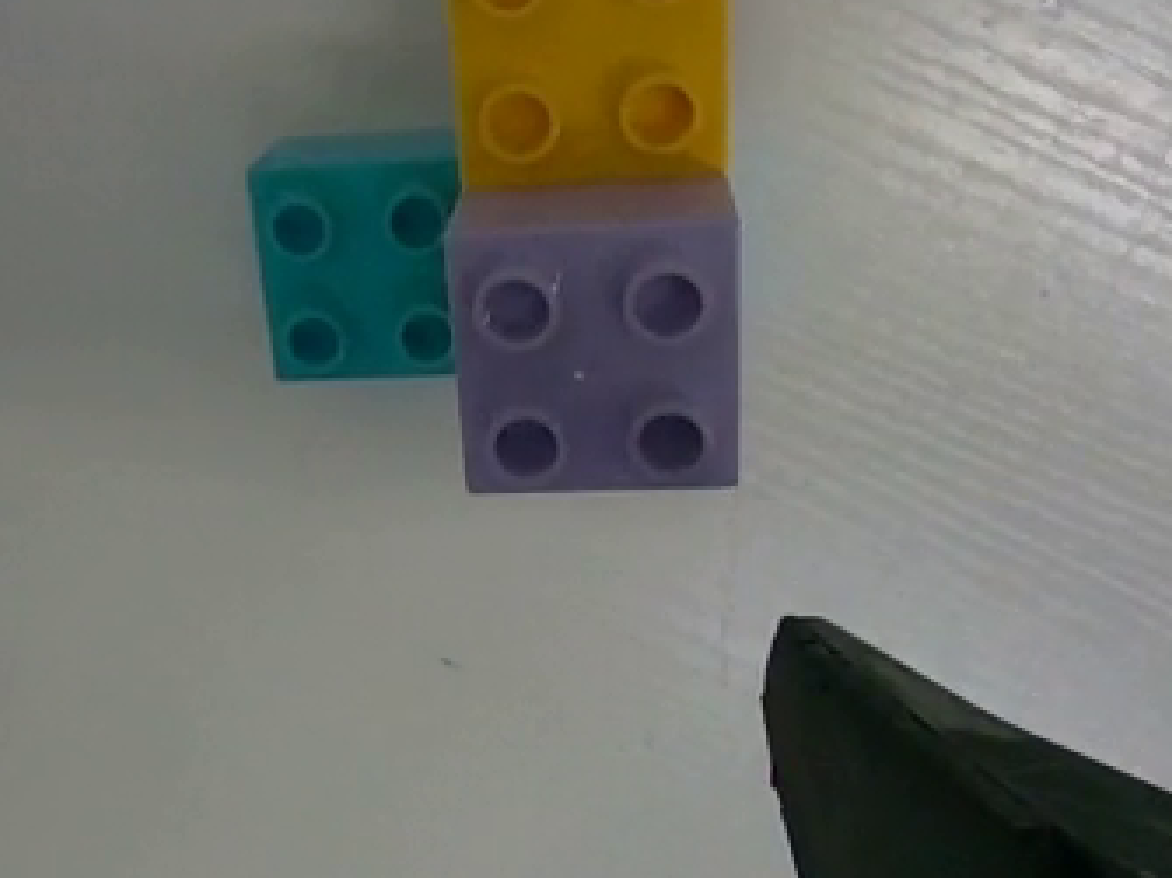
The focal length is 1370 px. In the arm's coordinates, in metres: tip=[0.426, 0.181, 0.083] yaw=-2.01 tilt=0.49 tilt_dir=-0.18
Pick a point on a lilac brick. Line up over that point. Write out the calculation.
Lilac brick: pixel (596, 295)
Going straight down, the gripper lands at: (453, 404)
Error right in the picture ≈ 0.023 m
Error up in the picture ≈ 0.033 m
Picture right, in the arm's axes = (cos(yaw), sin(yaw)) = (cos(-2.01), sin(-2.01)) = (-0.425, -0.905)
Picture up, in the arm's axes = (-sin(yaw), cos(yaw)) = (0.905, -0.425)
Move = error right · picture right + error up · picture up = 0.023 · (-0.425, -0.905) + 0.033 · (0.905, -0.425) = (0.020, -0.035) m
Target = tip + move = (0.426, 0.181) + (0.020, -0.035) = (0.446, 0.146) m
Length of the move = √(0.020² + (-0.035)²) = 0.040 m
Lined up already (within 0.02 m)? 0.040 ≥ 0.02, so no
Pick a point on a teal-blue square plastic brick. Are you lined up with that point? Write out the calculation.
Teal-blue square plastic brick: pixel (348, 208)
Going straight down, the gripper lands at: (453, 404)
Error right in the picture ≈ -0.011 m
Error up in the picture ≈ 0.036 m
Picture right, in the arm's axes = (cos(yaw), sin(yaw)) = (cos(-2.01), sin(-2.01)) = (-0.425, -0.905)
Picture up, in the arm's axes = (-sin(yaw), cos(yaw)) = (0.905, -0.425)
Move = error right · picture right + error up · picture up = -0.011 · (-0.425, -0.905) + 0.036 · (0.905, -0.425) = (0.037, -0.005) m
Target = tip + move = (0.426, 0.181) + (0.037, -0.005) = (0.463, 0.176) m
Length of the move = √(0.037² + (-0.005)²) = 0.037 m
Lined up (within 0.02 m)? 0.037 ≥ 0.02, so no
